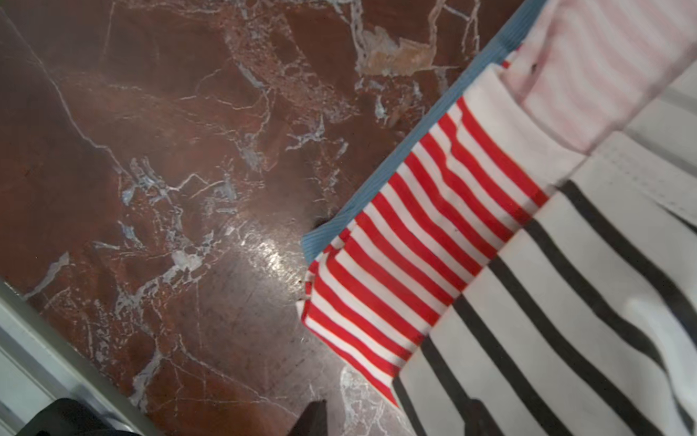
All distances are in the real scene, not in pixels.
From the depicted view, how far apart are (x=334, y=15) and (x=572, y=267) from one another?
0.453ft

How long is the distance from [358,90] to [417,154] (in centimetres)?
5.0

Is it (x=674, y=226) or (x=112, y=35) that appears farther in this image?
(x=112, y=35)

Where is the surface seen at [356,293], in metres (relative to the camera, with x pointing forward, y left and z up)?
(0.131, -0.003, -0.026)

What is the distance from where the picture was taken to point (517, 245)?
0.403 feet

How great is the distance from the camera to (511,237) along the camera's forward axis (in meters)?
0.128

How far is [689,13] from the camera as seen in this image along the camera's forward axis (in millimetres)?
103

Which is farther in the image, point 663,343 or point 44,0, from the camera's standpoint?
point 44,0

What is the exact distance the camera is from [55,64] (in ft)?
0.586

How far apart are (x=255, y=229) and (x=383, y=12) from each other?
11.1 cm

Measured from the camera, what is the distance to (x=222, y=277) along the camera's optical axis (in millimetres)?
184

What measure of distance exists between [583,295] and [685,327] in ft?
0.091

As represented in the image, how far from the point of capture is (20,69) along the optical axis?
181 mm

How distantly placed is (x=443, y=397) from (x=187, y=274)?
0.133 metres

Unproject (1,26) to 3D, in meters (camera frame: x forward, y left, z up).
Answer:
(0.179, 0.152, 0.079)

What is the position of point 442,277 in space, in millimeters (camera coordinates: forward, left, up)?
(133, -37, -22)

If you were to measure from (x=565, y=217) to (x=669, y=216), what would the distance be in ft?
0.100

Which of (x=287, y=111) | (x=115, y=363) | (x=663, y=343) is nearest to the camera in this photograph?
(x=663, y=343)

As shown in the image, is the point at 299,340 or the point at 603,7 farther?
the point at 299,340

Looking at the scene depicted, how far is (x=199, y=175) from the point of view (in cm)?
17.8

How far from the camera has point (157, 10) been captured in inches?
6.67

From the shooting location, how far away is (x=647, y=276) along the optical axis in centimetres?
10.1

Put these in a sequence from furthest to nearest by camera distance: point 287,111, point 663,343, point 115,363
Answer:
point 115,363 > point 287,111 > point 663,343
